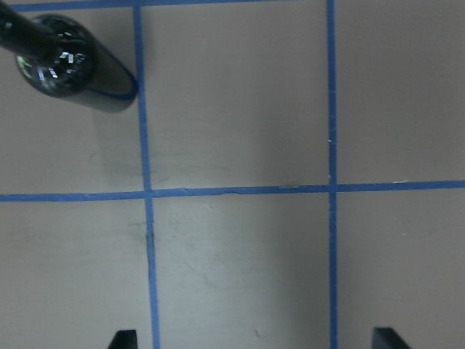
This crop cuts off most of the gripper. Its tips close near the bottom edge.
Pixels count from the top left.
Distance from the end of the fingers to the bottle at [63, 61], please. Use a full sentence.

The gap between the jaw tips and the bottle at [63, 61] is about 0.27 m.

